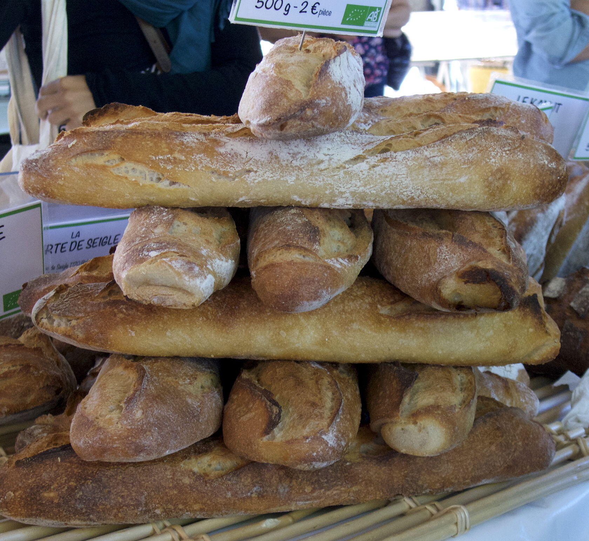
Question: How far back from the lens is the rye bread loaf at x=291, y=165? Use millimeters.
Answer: 658mm

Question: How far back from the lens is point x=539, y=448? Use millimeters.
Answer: 728mm

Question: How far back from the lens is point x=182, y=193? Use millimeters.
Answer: 662mm

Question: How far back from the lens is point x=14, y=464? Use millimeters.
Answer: 678mm

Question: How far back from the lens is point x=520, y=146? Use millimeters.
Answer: 674mm

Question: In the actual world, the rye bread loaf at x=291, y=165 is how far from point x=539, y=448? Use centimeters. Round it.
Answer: 34cm

